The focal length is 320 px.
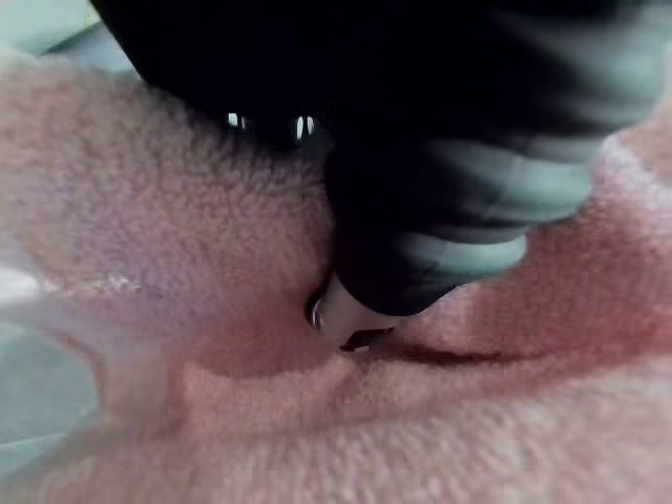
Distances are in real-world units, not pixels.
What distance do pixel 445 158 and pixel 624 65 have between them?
0.098ft

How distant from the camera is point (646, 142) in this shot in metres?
0.089

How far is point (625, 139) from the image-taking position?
0.095m

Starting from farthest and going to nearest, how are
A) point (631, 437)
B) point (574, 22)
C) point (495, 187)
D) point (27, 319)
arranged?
point (27, 319) > point (631, 437) > point (495, 187) > point (574, 22)

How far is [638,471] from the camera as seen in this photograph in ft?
0.281

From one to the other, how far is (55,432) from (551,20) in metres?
0.243

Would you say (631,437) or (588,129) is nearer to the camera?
(588,129)

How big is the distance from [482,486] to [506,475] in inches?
0.73

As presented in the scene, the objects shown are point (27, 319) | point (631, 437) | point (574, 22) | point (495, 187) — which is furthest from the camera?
point (27, 319)

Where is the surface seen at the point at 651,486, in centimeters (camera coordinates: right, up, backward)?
(8.0, -5.8, -8.0)

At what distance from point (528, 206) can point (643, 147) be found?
0.054 metres

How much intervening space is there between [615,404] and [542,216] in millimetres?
79

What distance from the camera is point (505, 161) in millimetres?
63

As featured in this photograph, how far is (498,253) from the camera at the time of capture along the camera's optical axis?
0.264 feet

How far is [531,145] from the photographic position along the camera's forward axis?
0.060 metres

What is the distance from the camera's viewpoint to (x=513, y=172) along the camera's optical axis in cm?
6.4

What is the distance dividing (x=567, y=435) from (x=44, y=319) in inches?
8.63

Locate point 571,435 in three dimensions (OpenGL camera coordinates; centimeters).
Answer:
(7.4, -5.6, -10.3)

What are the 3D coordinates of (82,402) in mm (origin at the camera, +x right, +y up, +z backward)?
(-131, -69, -157)

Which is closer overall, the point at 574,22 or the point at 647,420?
the point at 574,22

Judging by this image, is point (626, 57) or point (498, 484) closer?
point (626, 57)

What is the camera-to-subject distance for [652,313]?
0.089 m

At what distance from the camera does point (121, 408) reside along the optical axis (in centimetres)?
16.8
